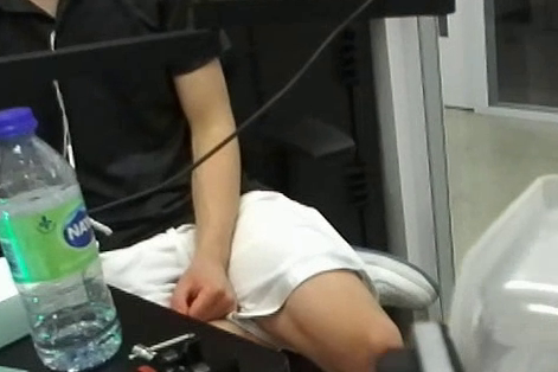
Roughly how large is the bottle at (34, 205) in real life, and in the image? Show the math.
Real size ≈ 21.1 cm
Edge pixels: (2, 111), (92, 368)
Apparent size = √((92 - 2)² + (368 - 111)²) = 272 px
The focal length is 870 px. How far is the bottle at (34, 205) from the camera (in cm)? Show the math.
Distance = focal length × real size / apparent size = 870 × 21.1 / 272 = 67.5 cm
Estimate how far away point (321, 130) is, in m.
2.238
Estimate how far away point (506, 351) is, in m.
0.176
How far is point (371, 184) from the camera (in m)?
2.526
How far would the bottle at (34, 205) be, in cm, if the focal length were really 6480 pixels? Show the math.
Distance = focal length × real size / apparent size = 6480 × 21.1 / 272 = 502.7 cm
